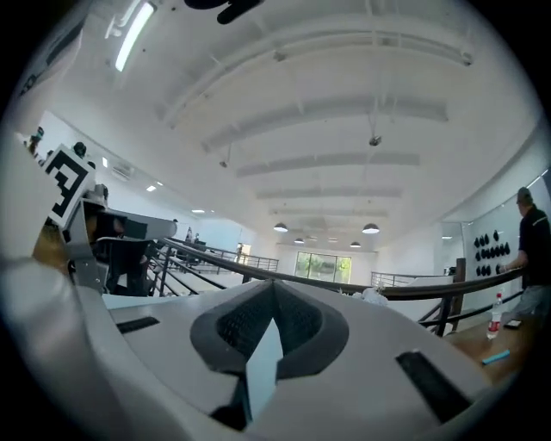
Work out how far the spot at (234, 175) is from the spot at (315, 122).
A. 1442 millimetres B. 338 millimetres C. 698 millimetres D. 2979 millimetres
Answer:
D
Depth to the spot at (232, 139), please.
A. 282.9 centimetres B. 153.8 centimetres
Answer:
A
